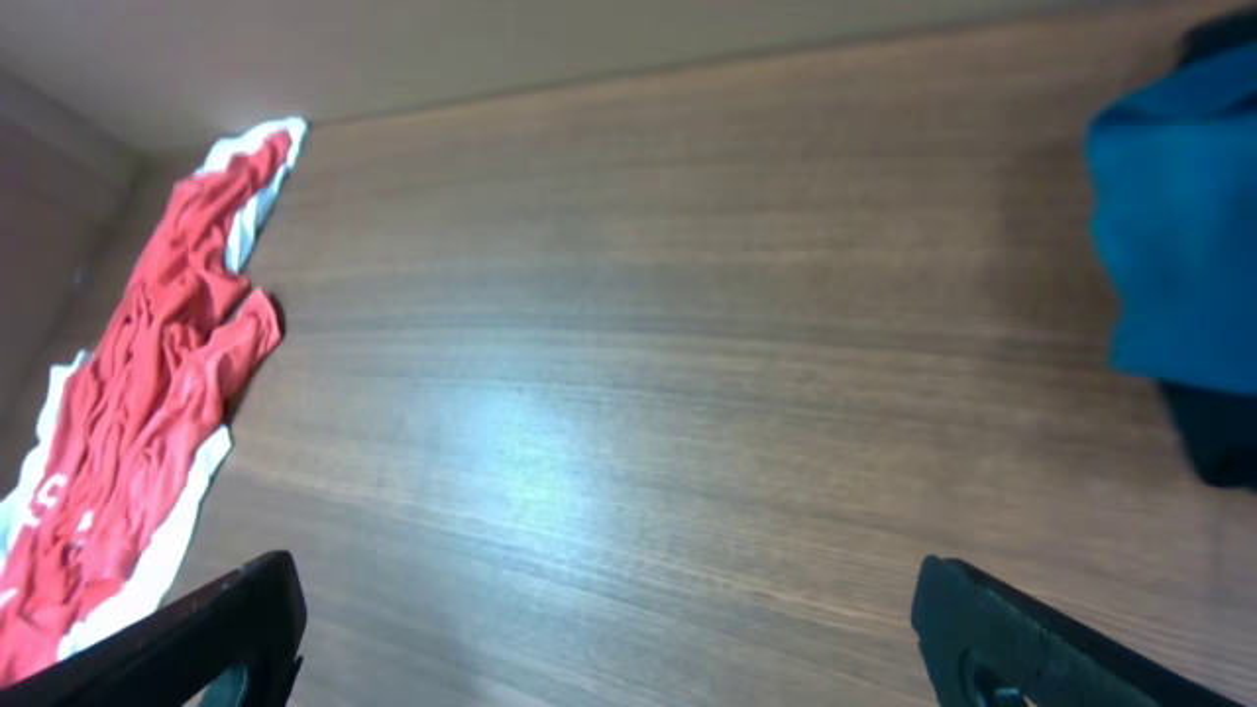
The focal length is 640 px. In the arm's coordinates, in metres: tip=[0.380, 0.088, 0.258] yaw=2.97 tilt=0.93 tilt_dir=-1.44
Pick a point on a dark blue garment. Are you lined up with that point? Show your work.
Dark blue garment: at (1171, 140)
Going straight down, the gripper lands at: (820, 632)
Error right in the image ≈ 0.176 m
Error up in the image ≈ 0.189 m
Image right, in the arm's axes = (cos(yaw), sin(yaw)) = (cos(2.97), sin(2.97)) = (-0.985, 0.171)
Image up, in the arm's axes = (-sin(yaw), cos(yaw)) = (-0.171, -0.985)
Move = error right * image right + error up * image up = 0.176 * (-0.985, 0.171) + 0.189 * (-0.171, -0.985) = (-0.206, -0.156) m
Target = tip + move = (0.380, 0.088) + (-0.206, -0.156) = (0.174, -0.068) m
Length of the move = sqrt((-0.206)^2 + (-0.156)^2) = 0.258 m
Lined up (within 0.02 m)? 0.258 >= 0.02, so no
